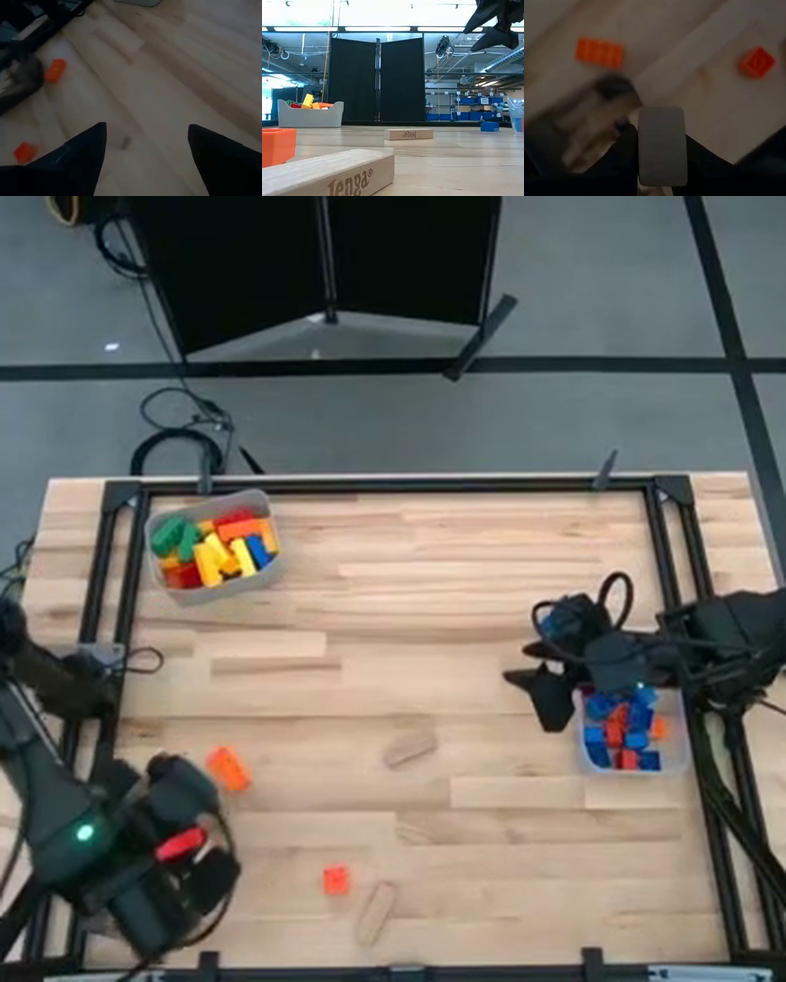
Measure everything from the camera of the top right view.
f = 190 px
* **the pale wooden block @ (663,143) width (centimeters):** 1.8
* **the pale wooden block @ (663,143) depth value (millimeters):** 72
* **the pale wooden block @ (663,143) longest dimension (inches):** 1.2
